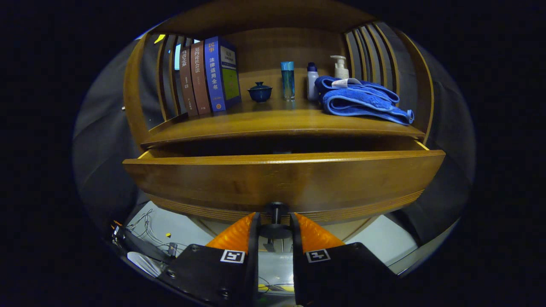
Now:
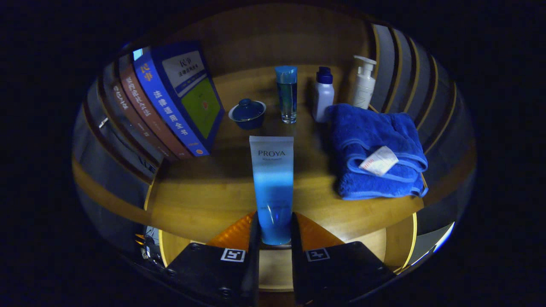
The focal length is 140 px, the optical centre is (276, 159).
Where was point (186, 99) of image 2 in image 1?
[224, 71]
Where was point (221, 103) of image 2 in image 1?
[239, 91]
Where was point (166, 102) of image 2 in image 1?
[215, 65]
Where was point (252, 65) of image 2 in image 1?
[267, 67]
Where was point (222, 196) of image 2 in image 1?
[228, 118]
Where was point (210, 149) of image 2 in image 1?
[227, 108]
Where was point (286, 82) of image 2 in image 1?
[287, 69]
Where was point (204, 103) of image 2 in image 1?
[231, 82]
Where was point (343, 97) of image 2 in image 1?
hidden
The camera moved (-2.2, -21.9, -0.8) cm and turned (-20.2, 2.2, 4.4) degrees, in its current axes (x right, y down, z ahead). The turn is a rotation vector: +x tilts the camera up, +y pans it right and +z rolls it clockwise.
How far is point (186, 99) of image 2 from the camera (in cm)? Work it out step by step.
Match in image 1: (224, 71)
Lens distortion: too large to triangulate
Depth ≈ 17.2 cm
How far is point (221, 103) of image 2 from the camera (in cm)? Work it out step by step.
Match in image 1: (239, 91)
Lens distortion: too large to triangulate
Depth ≈ 31.4 cm
